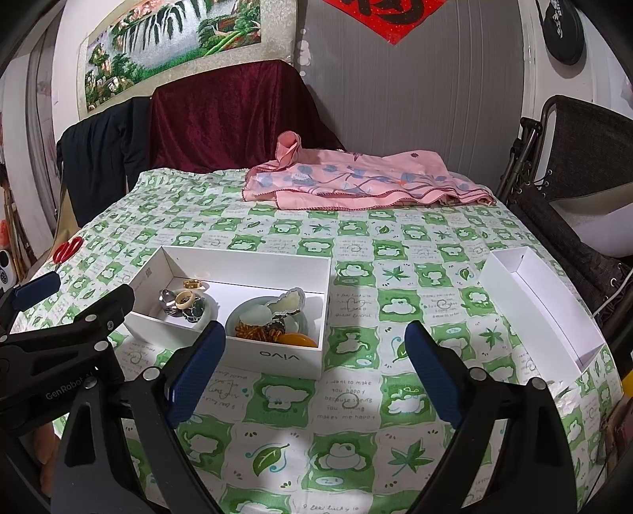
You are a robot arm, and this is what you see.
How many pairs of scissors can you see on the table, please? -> One pair.
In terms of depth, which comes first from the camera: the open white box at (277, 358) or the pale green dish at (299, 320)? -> Pretty sure it's the open white box.
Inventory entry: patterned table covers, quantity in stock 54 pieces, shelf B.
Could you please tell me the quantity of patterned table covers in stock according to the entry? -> 54 pieces.
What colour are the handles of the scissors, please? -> Red.
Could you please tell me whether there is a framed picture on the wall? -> Yes, there is.
